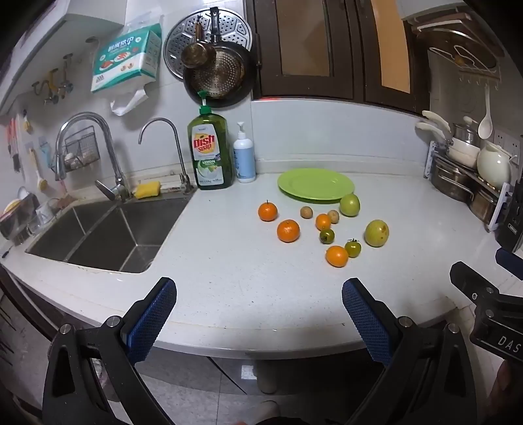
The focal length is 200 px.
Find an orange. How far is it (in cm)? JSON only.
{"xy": [287, 230], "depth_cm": 35.2}
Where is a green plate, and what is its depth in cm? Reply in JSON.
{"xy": [307, 183], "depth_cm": 57.2}
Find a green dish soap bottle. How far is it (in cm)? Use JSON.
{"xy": [208, 128], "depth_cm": 48.3}
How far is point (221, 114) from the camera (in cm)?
57.3
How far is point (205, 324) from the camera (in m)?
0.234
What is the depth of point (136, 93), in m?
0.448
